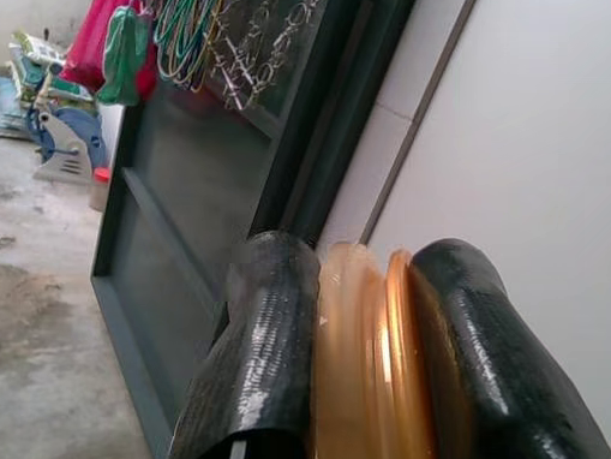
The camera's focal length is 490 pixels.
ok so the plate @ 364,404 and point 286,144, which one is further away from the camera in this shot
Point 286,144 is the farther one.
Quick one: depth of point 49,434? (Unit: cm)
Looks like 106.8 centimeters.
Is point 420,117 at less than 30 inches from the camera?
yes
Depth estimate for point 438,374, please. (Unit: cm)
7.0 centimeters or so.
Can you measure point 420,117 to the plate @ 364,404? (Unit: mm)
About 563 millimeters, straight-line.
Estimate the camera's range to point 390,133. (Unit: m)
Close to 0.626 meters.
